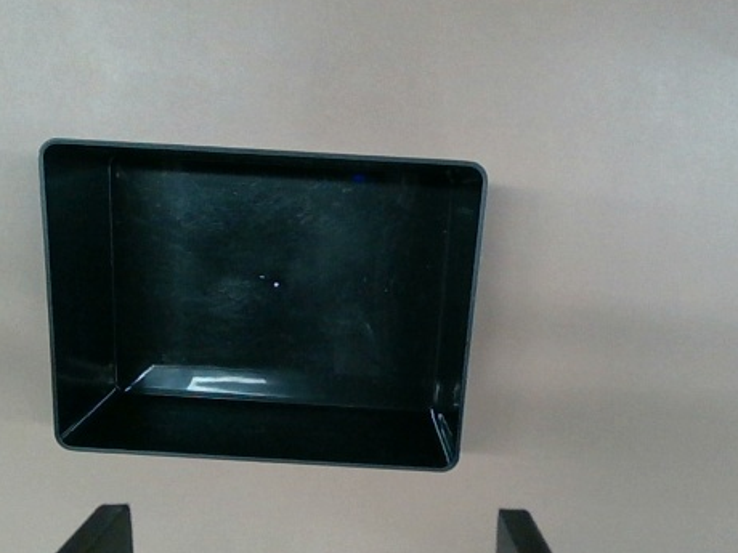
please estimate depth for point 480,300
=> 564 mm
What distance separates point 18,526 from the camera?
=> 600 mm
Does the gap between the lens and point 482,129 exceed 1200 mm?
=> no
Find the distance between point 267,491 and the camera.
=> 594 mm
How far does the camera sit from point 703,93?
=> 533 mm
